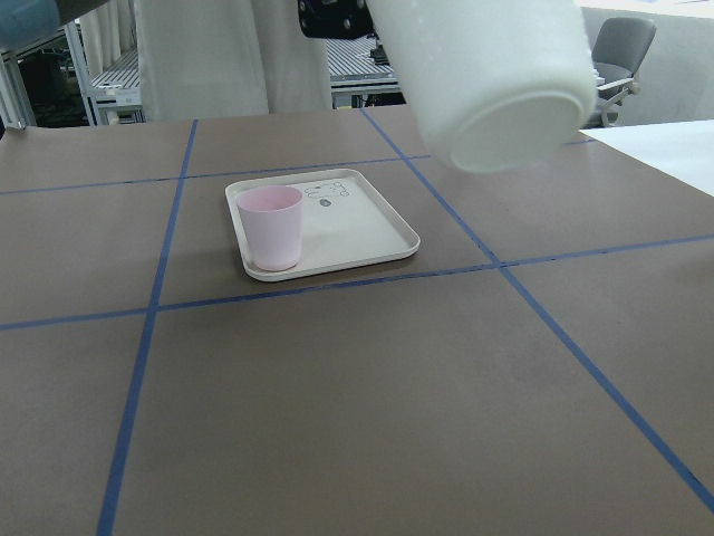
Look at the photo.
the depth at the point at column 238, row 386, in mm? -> 447 mm
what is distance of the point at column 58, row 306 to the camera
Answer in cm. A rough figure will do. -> 56 cm
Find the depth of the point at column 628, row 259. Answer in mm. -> 622 mm
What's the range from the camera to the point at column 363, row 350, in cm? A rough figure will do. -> 49 cm
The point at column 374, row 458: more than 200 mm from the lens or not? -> yes
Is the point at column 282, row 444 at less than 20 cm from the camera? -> no
